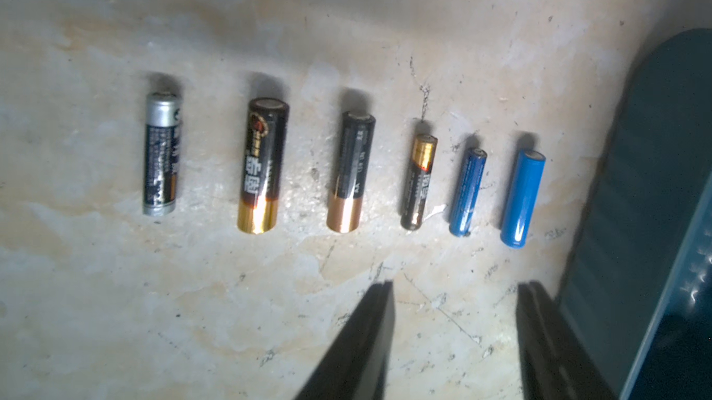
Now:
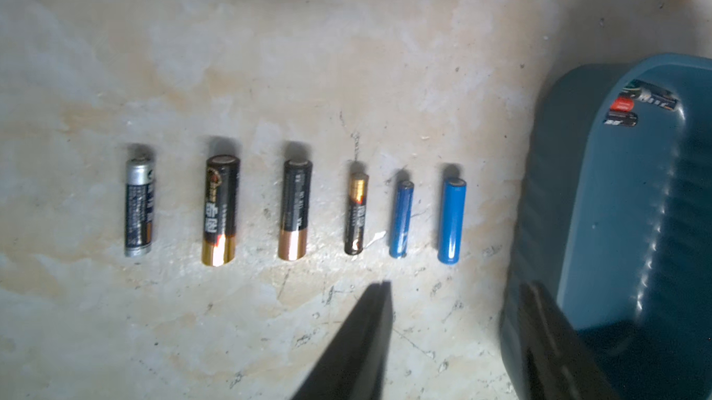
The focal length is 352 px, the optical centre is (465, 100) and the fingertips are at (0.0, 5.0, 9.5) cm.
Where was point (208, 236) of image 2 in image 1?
[247, 196]
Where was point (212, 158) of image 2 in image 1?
[255, 100]
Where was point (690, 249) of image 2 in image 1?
out of view
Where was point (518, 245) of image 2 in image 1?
[587, 230]
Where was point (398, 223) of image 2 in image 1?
[465, 197]
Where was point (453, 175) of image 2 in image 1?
[527, 146]
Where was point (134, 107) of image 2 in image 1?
[156, 24]
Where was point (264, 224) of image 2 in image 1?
[311, 186]
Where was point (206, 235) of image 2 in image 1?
[243, 195]
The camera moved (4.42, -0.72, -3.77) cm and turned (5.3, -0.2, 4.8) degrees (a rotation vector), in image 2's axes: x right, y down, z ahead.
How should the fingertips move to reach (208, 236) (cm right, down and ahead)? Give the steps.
In image 1: (247, 196)
Lens distortion: small
Corrected for the turn = (247, 196) rotated by (-5.3, 0.2, -4.8) degrees = (252, 250)
Shift in x = 252 - 208 = 44 px
Pixels from centre = 252 - 465 = -213 px
Depth = (focal length * move right - pixels from centre * move ahead) / shift = (352 * 4.42 - (-213) * (-3.77)) / 44 = (1555.84 - 803.01) / 44 = 752.83 / 44 = 17.1 cm
Right of the camera: about -12.5 cm
Down from the camera: about 6.2 cm
Offset = (right, down, depth) - fingertips = (-12.5, 6.2, 17.1) - (0.0, 5.0, 9.5) = (-12.5, 1.2, 7.6) cm
Between the fingers? no
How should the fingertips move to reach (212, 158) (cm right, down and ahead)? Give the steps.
In image 1: (255, 100)
Lens distortion: small
Corrected for the turn = (255, 100) rotated by (-5.3, 0.2, -4.8) degrees = (257, 150)
Shift in x = 257 - 212 = 45 px
Pixels from centre = 257 - 465 = -208 px
Depth = (focal length * move right - pixels from centre * move ahead) / shift = (352 * 4.42 - (-208) * (-3.77)) / 45 = (1555.84 - 784.16) / 45 = 771.68 / 45 = 17.1 cm
Right of the camera: about -12.3 cm
Down from the camera: about 2.6 cm
Offset = (right, down, depth) - fingertips = (-12.3, 2.6, 17.1) - (0.0, 5.0, 9.5) = (-12.3, -2.4, 7.6) cm
Between the fingers? no
